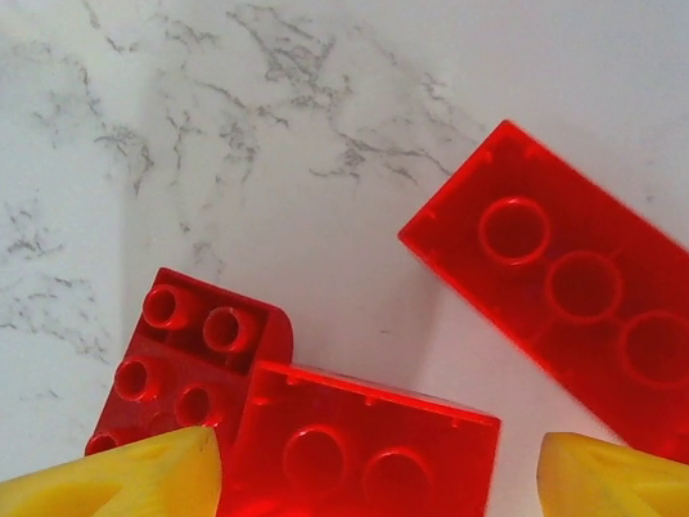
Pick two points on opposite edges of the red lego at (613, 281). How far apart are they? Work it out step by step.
Actual size ≈ 3.1 cm
Endpoints: (539, 365), (659, 230)
Apparent size = √((659 - 539)² + (365 - 230)²) = 181 px
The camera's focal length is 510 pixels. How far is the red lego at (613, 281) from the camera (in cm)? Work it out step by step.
Distance from the camera = focal length × actual size / apparent size = 510 × 3.1 / 181 = 8.7 cm
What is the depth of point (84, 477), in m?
0.07
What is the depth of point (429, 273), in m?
0.12
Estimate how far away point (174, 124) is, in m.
0.15
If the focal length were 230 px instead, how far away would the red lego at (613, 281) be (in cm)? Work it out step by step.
Distance from the camera = focal length × actual size / apparent size = 230 × 3.1 / 181 = 3.9 cm
